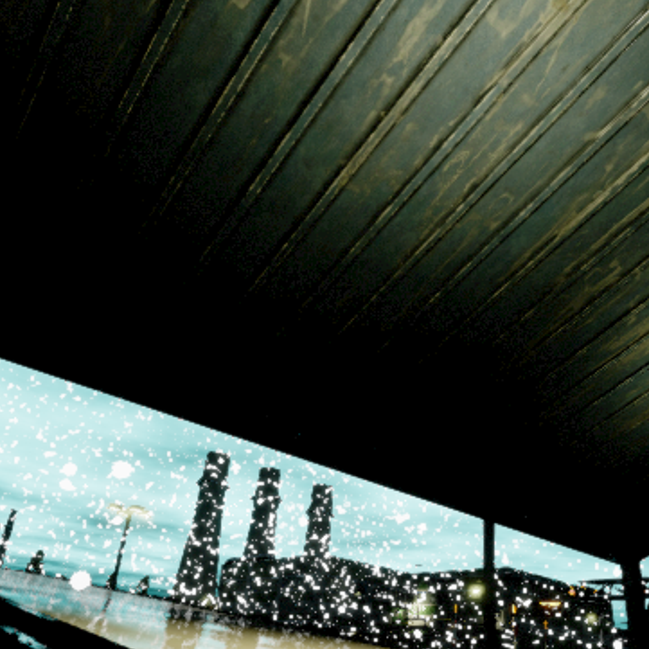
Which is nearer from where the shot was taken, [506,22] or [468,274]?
[506,22]

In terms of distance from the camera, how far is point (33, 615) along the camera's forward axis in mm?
2077

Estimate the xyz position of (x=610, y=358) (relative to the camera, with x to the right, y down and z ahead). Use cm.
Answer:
(312, 40, 619)

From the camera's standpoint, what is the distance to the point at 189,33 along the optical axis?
12.0 feet

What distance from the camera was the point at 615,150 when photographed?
4.56 meters

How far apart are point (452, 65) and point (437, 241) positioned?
4.36ft

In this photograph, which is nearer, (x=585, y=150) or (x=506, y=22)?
(x=506, y=22)

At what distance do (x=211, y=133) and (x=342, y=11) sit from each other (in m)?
1.10

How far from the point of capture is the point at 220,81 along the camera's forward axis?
383cm

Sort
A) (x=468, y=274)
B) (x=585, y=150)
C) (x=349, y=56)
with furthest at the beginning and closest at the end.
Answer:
(x=468, y=274) > (x=585, y=150) > (x=349, y=56)

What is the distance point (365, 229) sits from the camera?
4675mm

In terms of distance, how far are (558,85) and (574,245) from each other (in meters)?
1.45

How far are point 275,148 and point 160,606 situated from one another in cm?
411

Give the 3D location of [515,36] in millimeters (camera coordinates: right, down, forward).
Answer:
(1228, -1804, 3930)

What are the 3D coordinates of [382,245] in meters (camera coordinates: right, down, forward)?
(0.47, -0.61, 4.79)

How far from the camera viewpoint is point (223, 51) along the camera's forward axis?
373cm

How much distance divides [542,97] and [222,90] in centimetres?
219

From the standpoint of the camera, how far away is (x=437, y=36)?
3.86 meters

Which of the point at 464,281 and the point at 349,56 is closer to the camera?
the point at 349,56

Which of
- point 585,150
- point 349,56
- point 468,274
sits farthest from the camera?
point 468,274

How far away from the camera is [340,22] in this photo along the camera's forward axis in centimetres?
373

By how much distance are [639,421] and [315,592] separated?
67.3 meters

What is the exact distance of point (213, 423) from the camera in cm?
588
